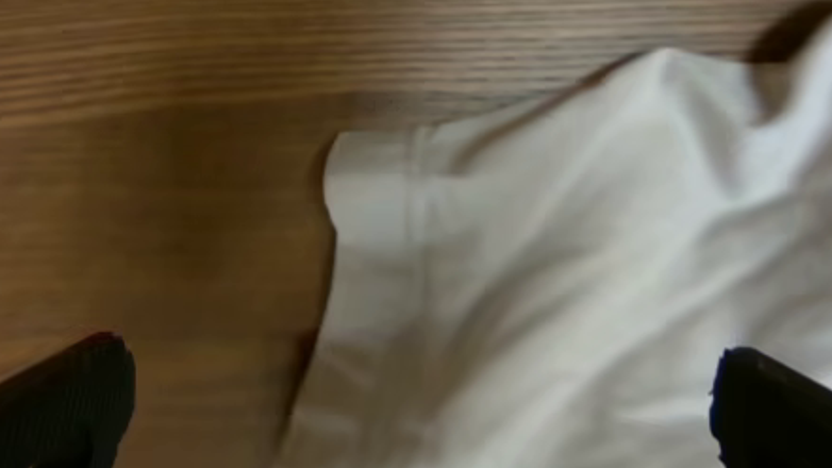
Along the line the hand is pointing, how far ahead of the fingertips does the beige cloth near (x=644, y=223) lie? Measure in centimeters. 12.0 cm.
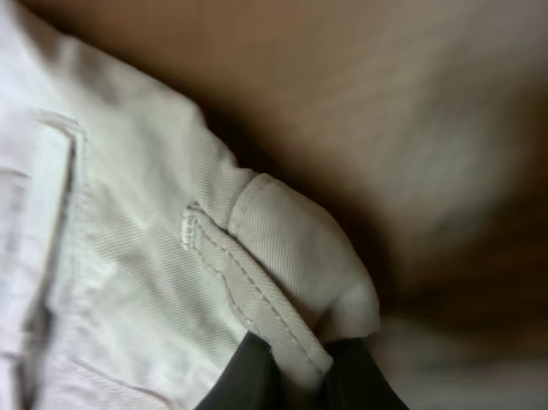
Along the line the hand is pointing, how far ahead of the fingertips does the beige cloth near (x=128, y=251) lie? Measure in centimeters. 4.1 cm.
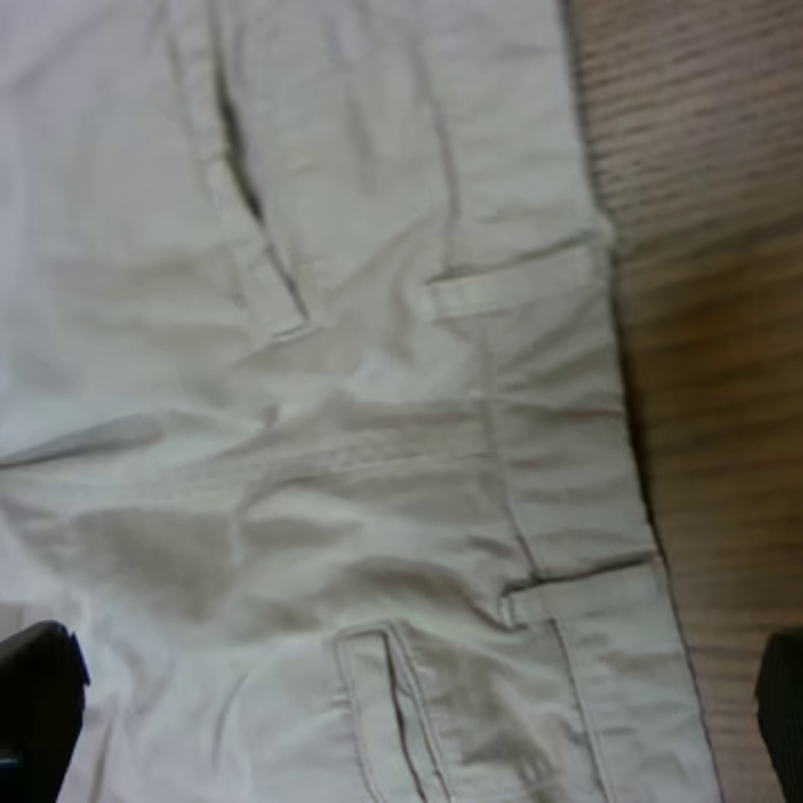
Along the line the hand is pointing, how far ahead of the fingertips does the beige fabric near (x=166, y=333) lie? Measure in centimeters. 18.7 cm.
